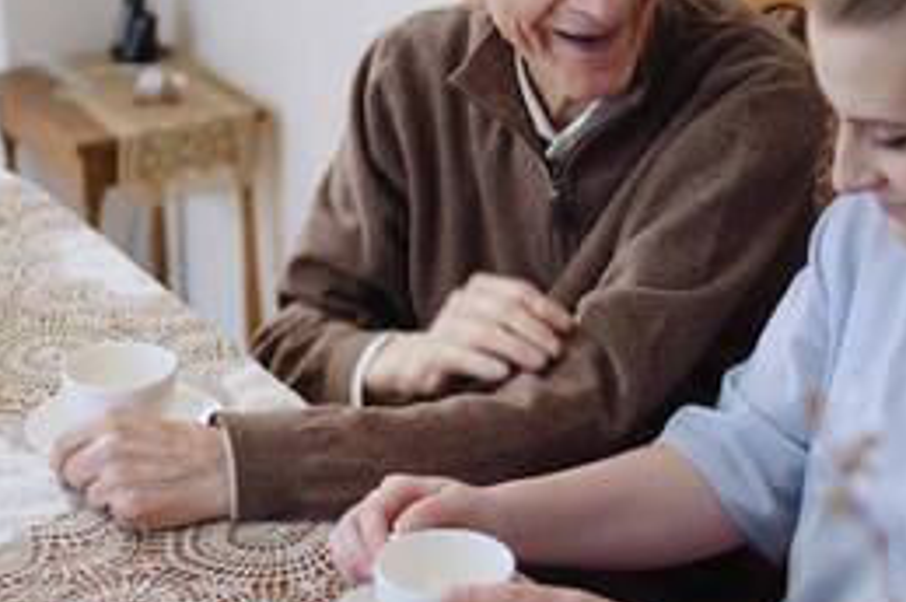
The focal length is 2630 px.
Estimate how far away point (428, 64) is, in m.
2.30
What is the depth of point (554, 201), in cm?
221.3
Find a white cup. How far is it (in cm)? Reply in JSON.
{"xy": [432, 579], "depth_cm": 172.7}
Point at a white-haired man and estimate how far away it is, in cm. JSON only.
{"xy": [519, 183], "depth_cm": 224.8}
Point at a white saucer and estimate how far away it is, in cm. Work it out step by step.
Pixel: (61, 421)
Edge pixels: (22, 428), (222, 404)
Size in pixels = sqrt((222 - 22)^2 + (428 - 404)^2) = 201 px
True size: about 15.5 cm
Depth = focal length * true size / size in pixels = 2630 * 15.5 / 201 = 202.8 cm
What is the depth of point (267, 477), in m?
1.89
